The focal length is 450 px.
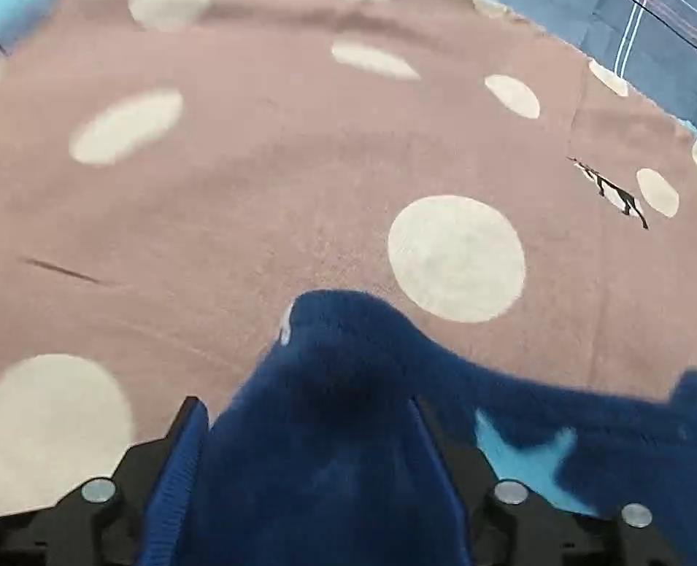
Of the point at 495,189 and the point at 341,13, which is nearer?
the point at 495,189

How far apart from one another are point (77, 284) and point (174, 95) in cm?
13.6

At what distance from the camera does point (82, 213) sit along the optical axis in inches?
7.12

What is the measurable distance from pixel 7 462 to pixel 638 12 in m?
0.88

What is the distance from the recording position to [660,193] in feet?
1.31

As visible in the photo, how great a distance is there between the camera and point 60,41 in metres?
0.27

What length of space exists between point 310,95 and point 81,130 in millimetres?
139

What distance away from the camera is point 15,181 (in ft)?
0.64

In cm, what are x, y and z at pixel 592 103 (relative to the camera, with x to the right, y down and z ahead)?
(28.6, -20.6, 43.3)

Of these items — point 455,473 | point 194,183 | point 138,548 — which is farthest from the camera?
point 194,183

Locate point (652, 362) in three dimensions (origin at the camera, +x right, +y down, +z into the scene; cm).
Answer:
(15.6, 3.9, 18.8)

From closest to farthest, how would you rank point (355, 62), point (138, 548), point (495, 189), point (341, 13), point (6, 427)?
point (138, 548)
point (6, 427)
point (495, 189)
point (355, 62)
point (341, 13)

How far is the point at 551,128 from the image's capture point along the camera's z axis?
0.40m

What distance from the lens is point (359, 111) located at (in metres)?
0.25

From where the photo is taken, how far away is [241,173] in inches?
8.03

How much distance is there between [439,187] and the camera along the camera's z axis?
0.22 m

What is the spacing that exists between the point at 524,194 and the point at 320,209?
11.5cm

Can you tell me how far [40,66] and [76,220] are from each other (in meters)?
0.18

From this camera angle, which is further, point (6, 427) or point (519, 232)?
point (519, 232)

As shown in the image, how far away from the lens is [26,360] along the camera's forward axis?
0.461ft

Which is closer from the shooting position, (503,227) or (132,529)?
(132,529)

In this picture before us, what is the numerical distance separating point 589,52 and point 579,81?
18.3 cm

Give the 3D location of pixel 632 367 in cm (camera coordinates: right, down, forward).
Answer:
(13.9, 4.0, 18.4)
